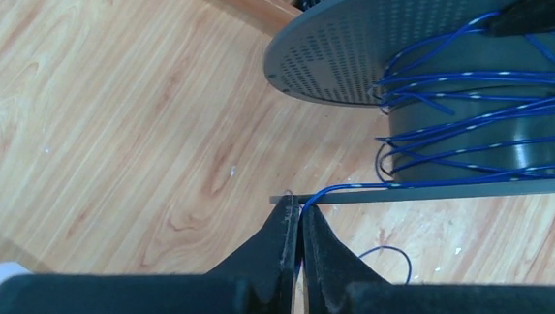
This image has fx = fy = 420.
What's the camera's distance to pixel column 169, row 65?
approximately 39.1 cm
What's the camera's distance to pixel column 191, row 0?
approximately 40.0 cm
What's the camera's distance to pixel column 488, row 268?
approximately 37.4 cm
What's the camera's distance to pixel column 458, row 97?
approximately 15.8 cm
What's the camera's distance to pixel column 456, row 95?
approximately 15.8 cm
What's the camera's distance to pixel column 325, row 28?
approximately 14.9 cm
